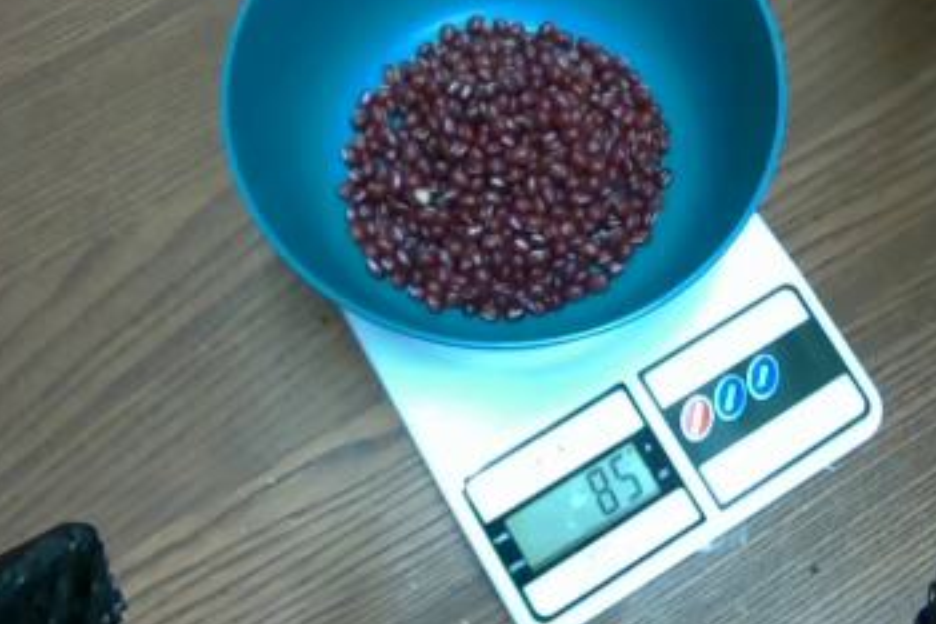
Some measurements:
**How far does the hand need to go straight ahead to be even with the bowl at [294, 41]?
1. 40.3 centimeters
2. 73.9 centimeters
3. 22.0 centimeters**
3

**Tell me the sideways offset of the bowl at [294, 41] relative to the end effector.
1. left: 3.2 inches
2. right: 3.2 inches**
1

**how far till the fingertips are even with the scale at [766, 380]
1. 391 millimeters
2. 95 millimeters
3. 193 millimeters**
3

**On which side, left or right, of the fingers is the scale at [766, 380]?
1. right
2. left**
1

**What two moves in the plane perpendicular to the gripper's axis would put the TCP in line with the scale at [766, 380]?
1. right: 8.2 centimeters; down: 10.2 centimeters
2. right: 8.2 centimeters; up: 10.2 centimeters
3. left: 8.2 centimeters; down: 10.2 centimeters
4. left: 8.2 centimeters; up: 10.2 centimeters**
1

